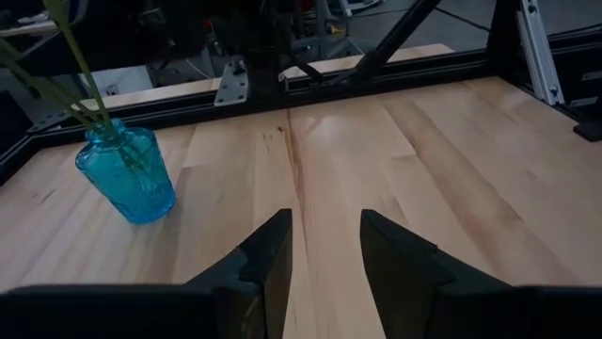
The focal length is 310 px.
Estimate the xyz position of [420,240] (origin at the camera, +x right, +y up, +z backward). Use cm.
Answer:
(3.1, -1.8, -8.1)

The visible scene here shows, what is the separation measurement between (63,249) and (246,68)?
311 mm

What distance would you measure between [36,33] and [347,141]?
108.25 inches

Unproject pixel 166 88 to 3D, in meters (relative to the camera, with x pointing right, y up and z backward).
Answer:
(-0.269, 0.165, -0.596)

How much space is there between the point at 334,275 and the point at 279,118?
0.271m

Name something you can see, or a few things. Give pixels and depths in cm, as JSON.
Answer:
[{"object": "blue vase", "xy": [127, 174], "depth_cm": 27.5}]

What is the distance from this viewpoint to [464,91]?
0.438 metres

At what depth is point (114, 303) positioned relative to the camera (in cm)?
3.5

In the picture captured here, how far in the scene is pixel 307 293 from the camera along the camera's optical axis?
0.226 m

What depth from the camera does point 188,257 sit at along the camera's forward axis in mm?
266

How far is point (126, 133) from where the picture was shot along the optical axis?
0.281m

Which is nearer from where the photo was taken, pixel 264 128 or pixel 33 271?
pixel 33 271

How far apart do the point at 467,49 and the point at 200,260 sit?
52.2 cm

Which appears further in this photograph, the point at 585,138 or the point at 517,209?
the point at 585,138

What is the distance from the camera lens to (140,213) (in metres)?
0.299

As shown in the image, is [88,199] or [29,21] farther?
[29,21]

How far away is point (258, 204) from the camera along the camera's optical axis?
1.011 ft

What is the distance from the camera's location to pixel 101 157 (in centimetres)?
26.6
